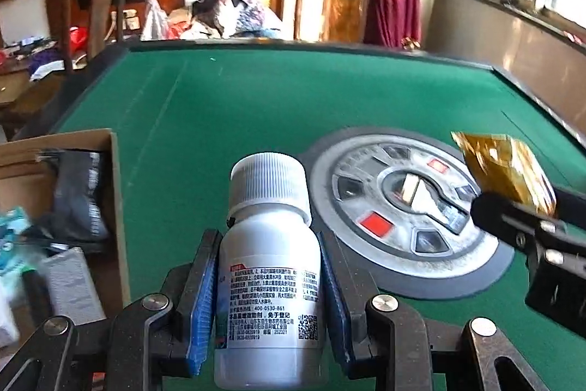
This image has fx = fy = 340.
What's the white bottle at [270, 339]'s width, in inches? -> The white bottle at [270, 339]: about 1.2 in.
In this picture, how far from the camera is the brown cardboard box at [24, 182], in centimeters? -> 26.5 cm, roughly.
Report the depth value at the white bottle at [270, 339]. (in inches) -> 3.1 in from the camera.
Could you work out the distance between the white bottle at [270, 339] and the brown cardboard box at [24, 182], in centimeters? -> About 30.2 cm, straight-line.
